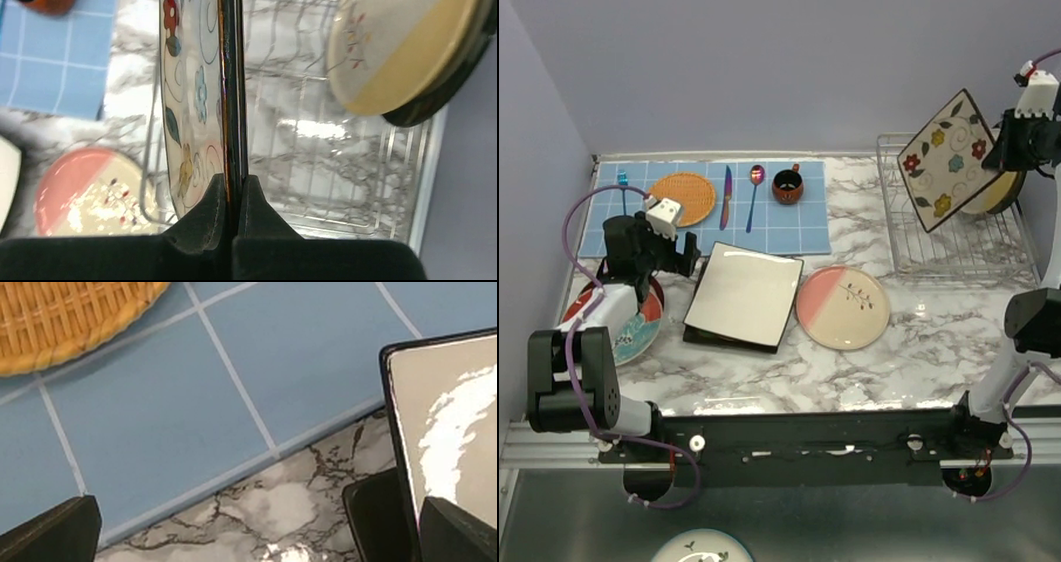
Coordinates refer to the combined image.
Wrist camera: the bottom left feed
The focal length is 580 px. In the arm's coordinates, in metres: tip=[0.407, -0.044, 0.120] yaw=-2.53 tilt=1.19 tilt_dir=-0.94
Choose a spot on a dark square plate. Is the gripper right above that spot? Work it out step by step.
Dark square plate: pixel (374, 539)
Going straight down, the gripper lands at: (278, 558)
Gap right in the picture ≈ 0.039 m
Gap up in the picture ≈ 0.005 m
Picture right, in the arm's axes = (cos(yaw), sin(yaw)) = (cos(-2.53), sin(-2.53)) = (-0.819, -0.574)
Picture up, in the arm's axes = (-sin(yaw), cos(yaw)) = (0.574, -0.819)
Move = gap right × picture right + gap up × picture up = 0.039 × (-0.819, -0.574) + 0.005 × (0.574, -0.819) = (-0.029, -0.026) m
Target = tip + move = (0.407, -0.044) + (-0.029, -0.026) = (0.378, -0.070) m
Distance to move = √((-0.029)² + (-0.026)²) = 0.039 m
Lined up (within 0.02 m)? 0.039 ≥ 0.02, so no
